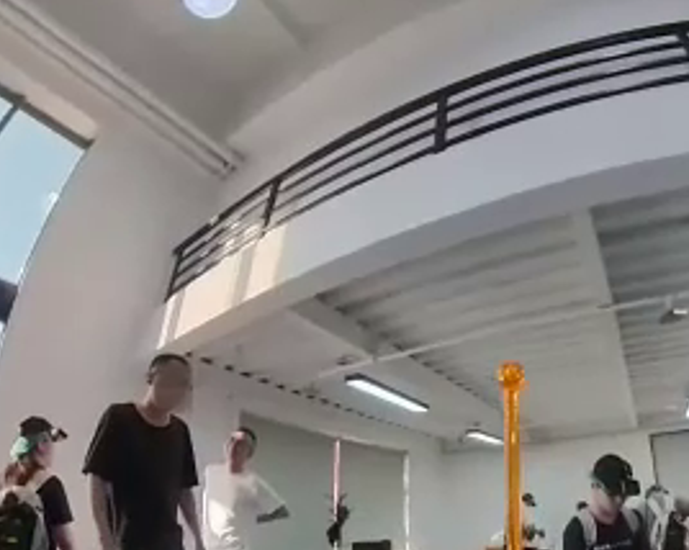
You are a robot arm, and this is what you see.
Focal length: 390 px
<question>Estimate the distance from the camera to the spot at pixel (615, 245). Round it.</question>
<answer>2.0 m</answer>
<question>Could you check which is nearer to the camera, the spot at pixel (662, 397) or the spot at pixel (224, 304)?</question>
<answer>the spot at pixel (224, 304)</answer>
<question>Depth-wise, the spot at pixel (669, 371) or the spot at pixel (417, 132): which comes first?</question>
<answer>the spot at pixel (417, 132)</answer>
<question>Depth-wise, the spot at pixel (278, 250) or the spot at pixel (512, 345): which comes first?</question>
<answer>the spot at pixel (278, 250)</answer>
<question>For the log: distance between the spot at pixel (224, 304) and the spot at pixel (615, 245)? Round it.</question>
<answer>2.5 m</answer>
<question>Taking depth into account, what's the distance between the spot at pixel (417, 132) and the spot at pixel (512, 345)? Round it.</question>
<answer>1.9 m</answer>
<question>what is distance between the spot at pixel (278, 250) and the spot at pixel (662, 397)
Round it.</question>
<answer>4.3 m</answer>
